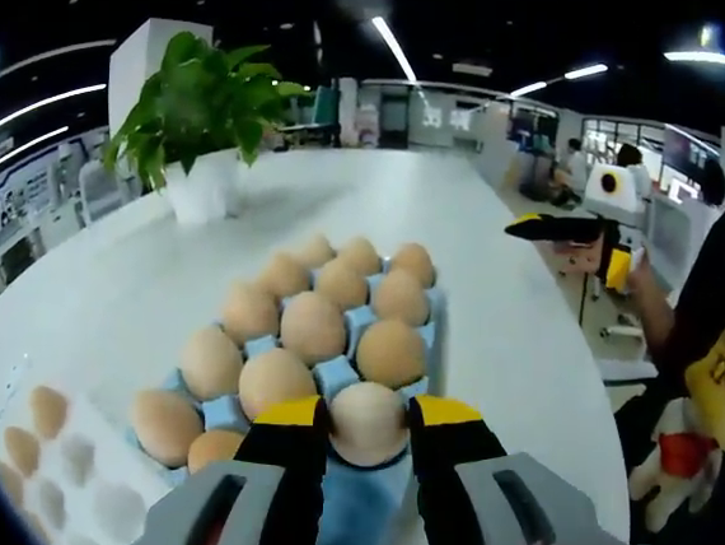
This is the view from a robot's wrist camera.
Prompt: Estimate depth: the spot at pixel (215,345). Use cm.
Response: roughly 13.1 cm

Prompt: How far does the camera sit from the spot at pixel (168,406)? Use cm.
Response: roughly 9.4 cm

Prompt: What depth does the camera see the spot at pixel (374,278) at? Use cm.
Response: roughly 21.5 cm

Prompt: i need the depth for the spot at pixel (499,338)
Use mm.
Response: roughly 208 mm

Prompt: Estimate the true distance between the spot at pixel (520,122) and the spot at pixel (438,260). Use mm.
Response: roughly 5933 mm

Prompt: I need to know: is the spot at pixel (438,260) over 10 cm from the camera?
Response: yes

